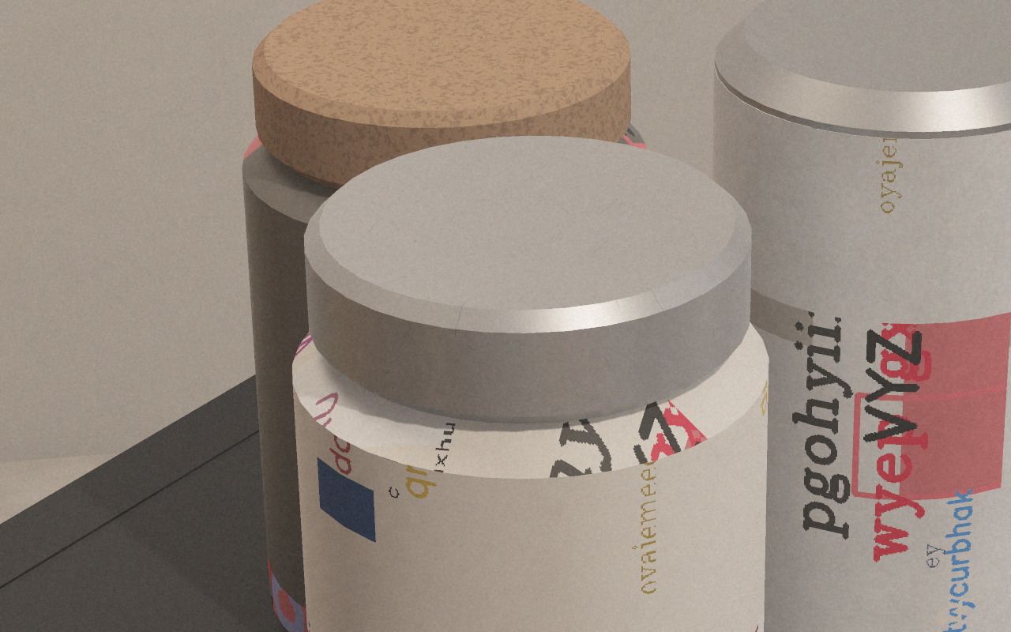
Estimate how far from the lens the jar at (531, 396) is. roughly 35.9 cm
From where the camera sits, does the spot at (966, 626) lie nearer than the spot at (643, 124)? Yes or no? yes
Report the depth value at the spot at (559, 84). roughly 47.9 cm
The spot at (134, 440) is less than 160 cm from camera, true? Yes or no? no
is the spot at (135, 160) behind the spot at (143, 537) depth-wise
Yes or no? yes
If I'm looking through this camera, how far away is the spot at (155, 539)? roughly 56.8 cm
